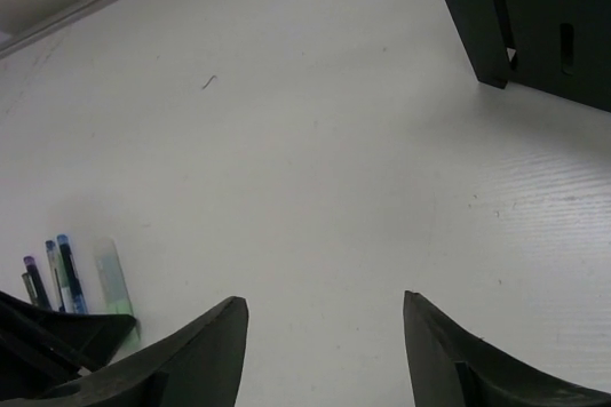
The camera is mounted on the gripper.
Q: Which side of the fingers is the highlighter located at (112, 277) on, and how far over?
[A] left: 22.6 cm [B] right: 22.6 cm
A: A
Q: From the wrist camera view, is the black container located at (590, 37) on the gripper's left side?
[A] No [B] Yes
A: A
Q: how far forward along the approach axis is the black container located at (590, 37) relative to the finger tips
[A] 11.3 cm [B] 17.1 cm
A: A
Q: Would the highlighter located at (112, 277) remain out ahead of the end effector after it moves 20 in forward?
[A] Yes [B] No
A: B
